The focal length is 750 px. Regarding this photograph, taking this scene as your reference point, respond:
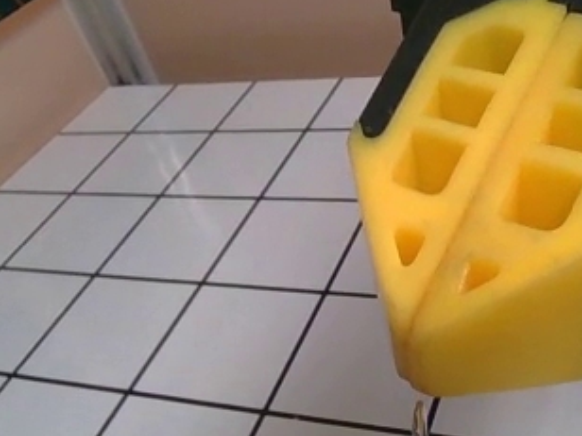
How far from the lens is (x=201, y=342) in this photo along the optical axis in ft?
1.66

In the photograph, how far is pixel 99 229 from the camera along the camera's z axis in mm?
657

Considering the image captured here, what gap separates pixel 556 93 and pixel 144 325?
460 mm

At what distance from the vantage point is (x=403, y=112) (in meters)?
0.12

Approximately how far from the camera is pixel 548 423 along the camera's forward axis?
1.219ft

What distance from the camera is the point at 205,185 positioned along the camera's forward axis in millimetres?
664

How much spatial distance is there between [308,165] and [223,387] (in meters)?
0.24

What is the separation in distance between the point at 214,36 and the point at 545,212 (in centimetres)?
79.8

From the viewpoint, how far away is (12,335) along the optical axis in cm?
57.5

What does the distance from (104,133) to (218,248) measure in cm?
27.9

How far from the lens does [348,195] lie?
0.59 metres

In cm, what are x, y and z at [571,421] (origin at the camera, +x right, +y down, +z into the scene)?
(14.5, 10.6, 36.8)

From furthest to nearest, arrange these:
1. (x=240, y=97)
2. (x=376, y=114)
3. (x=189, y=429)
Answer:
(x=240, y=97), (x=189, y=429), (x=376, y=114)

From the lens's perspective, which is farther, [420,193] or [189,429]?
[189,429]

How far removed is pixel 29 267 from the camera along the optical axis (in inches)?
25.24

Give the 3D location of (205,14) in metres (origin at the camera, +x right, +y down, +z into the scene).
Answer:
(-0.092, -0.225, 0.859)

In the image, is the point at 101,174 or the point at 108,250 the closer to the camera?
the point at 108,250

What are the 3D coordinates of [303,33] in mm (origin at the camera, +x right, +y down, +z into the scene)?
(15, -198, 814)

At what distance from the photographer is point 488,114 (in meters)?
0.11

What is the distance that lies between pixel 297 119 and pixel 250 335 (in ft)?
0.90

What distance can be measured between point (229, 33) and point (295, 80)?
0.293ft

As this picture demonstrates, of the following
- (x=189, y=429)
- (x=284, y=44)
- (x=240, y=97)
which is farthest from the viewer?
(x=284, y=44)

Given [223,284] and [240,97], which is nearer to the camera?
[223,284]
